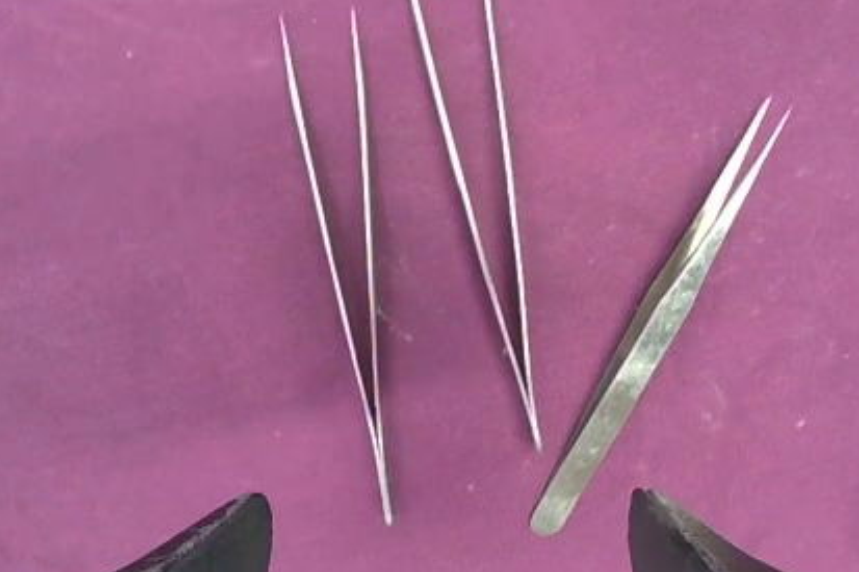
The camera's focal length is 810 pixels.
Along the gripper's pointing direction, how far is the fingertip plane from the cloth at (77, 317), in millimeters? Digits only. 62
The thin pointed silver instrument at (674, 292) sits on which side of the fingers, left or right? right
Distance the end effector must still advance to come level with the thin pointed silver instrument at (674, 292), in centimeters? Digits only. 7
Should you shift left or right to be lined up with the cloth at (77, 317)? left
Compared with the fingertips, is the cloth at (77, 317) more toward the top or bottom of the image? top
